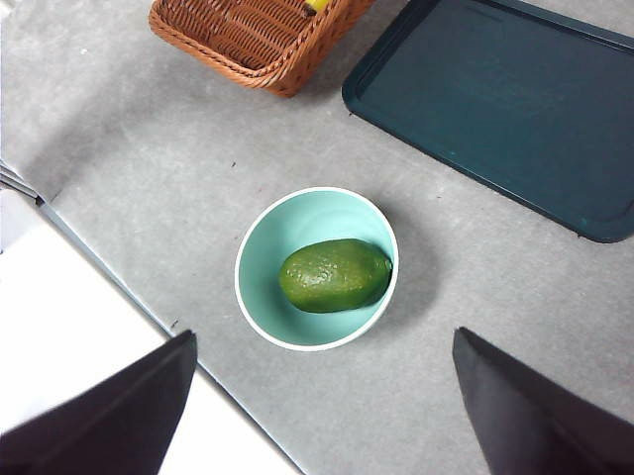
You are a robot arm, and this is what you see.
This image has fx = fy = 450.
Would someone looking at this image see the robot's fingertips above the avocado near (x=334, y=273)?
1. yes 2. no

2.

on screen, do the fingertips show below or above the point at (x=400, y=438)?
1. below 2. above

2.

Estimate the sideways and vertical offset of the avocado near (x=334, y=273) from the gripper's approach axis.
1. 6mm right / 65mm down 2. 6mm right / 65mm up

1.

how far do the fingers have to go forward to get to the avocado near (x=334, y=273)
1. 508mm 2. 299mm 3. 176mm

3.

